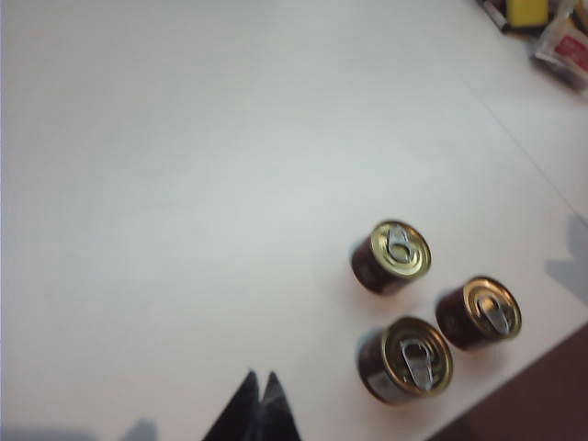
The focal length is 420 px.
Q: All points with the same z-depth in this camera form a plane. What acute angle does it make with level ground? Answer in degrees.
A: 39
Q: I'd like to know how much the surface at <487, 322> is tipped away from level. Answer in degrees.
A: 2
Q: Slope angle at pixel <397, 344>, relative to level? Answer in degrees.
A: 4
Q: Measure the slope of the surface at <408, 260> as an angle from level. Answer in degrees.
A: 3
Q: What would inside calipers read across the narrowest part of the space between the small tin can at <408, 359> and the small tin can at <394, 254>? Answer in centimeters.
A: 3
